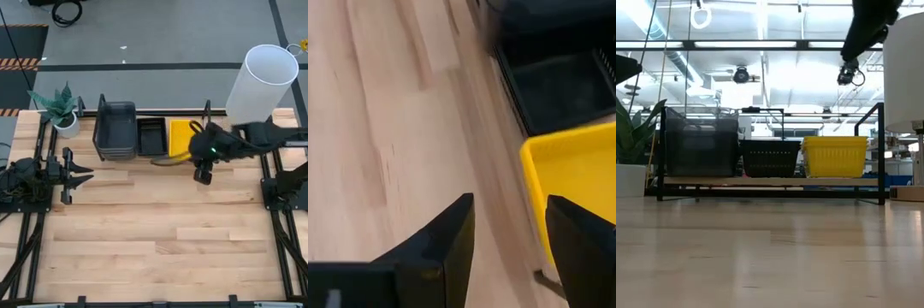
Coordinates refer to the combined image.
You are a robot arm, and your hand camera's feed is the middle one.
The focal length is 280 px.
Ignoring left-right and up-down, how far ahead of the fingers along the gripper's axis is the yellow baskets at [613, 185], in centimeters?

about 19.9 cm

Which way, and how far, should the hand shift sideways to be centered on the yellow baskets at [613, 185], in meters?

0.139 m to the right

